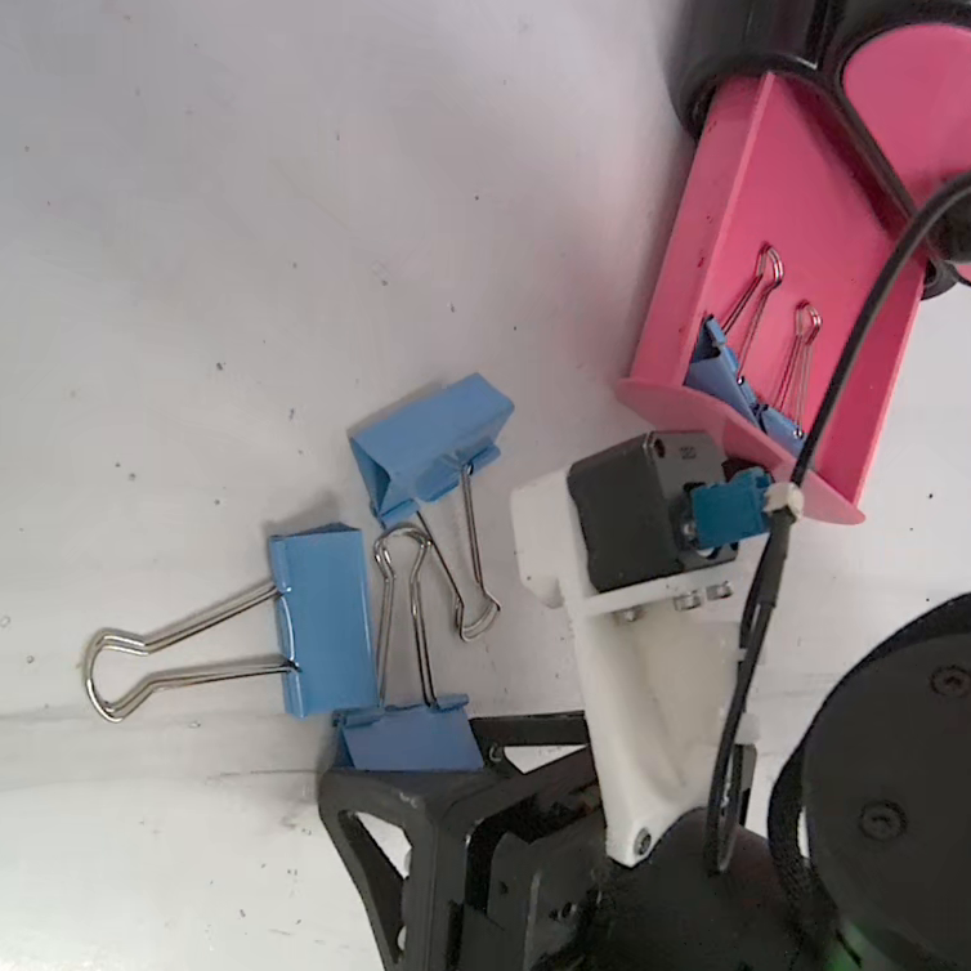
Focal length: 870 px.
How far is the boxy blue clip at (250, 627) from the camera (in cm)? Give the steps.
True size ≈ 7.6 cm
Endpoints: (89, 642), (369, 616)
Apparent size = √((369 - 89)² + (642 - 616)²) = 281 px
Distance from the camera = focal length × true size / apparent size = 870 × 7.6 / 281 = 23.5 cm
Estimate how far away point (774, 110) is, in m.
0.36
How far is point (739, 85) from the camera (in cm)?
32.7
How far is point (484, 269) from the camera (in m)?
0.29
